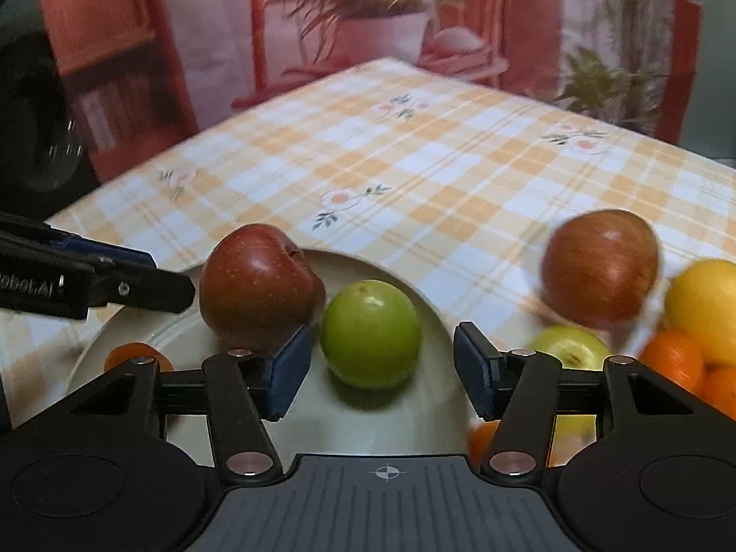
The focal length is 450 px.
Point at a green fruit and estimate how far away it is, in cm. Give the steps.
Location: (370, 334)
Opposite edges: (370, 280), (370, 389)
Span in the image = 389 - 280 = 109 px
Physical span ≈ 4.8 cm
Distance from the camera = focal length * physical span / span in the image = 450 * 4.8 / 109 = 19.8 cm
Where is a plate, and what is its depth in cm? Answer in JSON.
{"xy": [420, 418], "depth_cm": 18.2}
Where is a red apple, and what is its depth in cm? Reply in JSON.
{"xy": [260, 289], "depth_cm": 18.9}
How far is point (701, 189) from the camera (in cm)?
31.3
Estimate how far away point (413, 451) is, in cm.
17.0
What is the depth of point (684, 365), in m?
0.155
